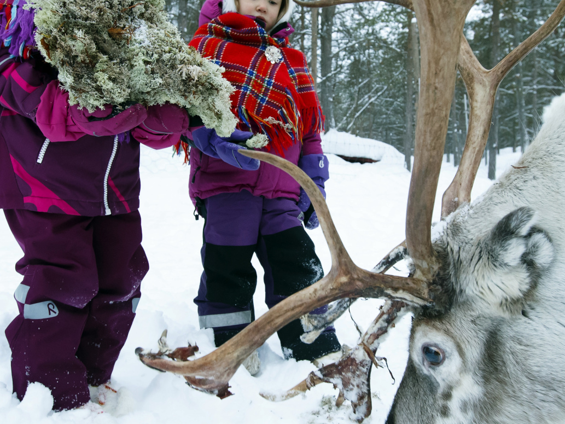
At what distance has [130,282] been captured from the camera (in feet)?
7.26

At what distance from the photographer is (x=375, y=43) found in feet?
49.2

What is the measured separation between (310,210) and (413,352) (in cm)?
116

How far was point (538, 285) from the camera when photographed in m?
1.48

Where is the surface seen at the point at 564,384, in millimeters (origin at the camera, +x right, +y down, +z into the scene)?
(849, 518, 1519)

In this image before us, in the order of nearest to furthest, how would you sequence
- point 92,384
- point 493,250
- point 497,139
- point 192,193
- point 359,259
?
point 493,250, point 92,384, point 192,193, point 359,259, point 497,139

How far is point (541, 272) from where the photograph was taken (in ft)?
4.80

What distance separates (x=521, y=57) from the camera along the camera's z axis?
193 cm

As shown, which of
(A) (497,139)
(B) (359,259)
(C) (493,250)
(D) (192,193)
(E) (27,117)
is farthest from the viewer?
(A) (497,139)

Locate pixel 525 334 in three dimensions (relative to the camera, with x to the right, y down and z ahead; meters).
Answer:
(0.73, 0.37, 1.53)

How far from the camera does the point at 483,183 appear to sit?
48.3 feet

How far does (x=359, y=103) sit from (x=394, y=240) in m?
17.0

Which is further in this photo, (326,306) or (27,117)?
(326,306)

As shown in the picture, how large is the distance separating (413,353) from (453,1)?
3.79ft

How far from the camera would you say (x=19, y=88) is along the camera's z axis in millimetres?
1722

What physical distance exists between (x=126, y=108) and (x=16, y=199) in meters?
0.55

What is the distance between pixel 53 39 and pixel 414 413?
161 cm

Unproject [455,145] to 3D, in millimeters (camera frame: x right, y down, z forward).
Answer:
(7990, -3040, 23112)

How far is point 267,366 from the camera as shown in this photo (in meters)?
2.59

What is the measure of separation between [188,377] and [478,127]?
1.39 metres

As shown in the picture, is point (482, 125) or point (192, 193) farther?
point (192, 193)

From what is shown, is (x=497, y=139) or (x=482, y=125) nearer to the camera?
(x=482, y=125)

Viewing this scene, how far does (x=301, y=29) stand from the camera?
568 inches
